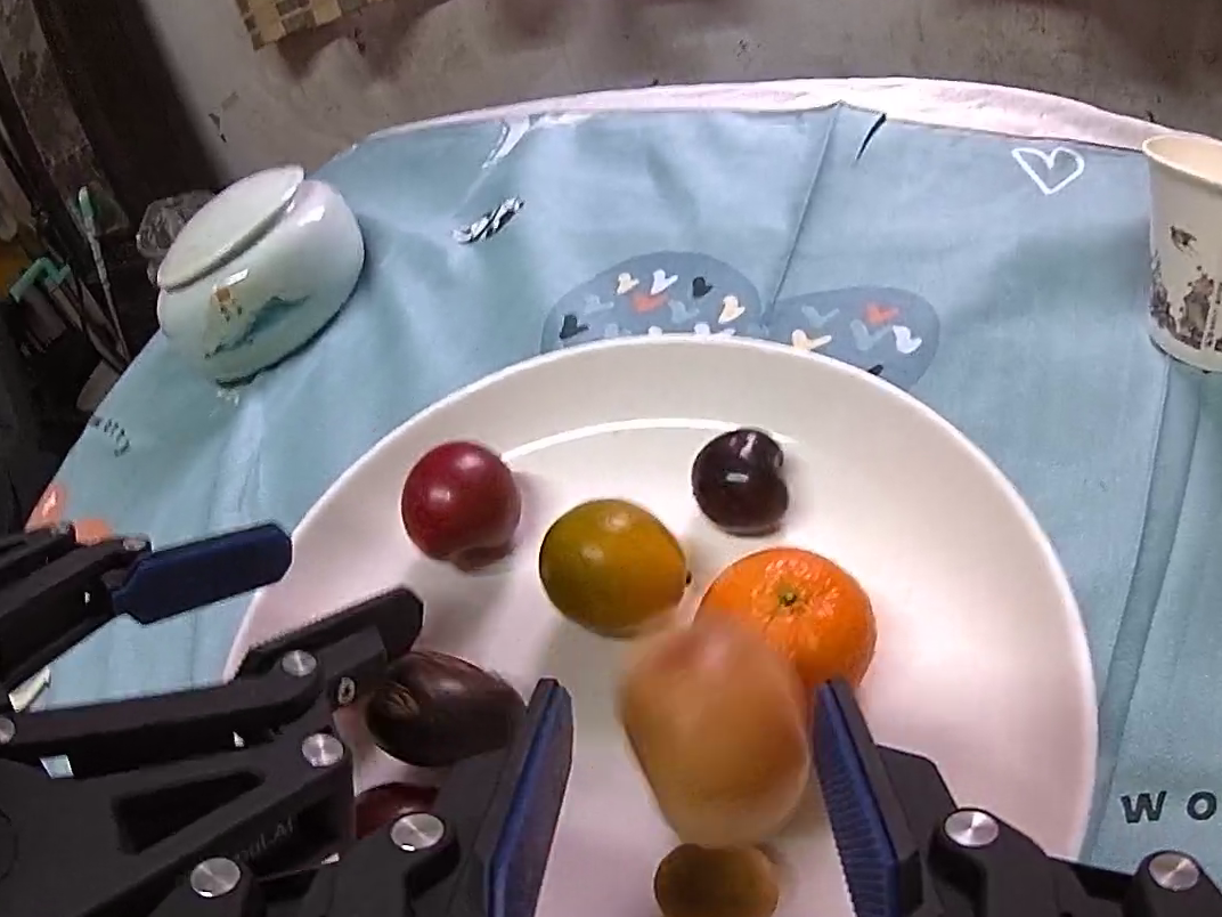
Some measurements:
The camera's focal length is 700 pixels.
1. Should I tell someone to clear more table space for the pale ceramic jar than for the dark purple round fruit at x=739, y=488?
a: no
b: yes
b
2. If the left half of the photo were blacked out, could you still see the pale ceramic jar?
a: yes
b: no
b
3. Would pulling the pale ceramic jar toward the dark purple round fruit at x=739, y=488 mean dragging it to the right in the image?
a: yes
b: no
a
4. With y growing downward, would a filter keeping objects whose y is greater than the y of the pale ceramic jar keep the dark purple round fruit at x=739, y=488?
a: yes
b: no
a
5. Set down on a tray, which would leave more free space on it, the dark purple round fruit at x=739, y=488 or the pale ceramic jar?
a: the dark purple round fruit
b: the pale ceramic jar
a
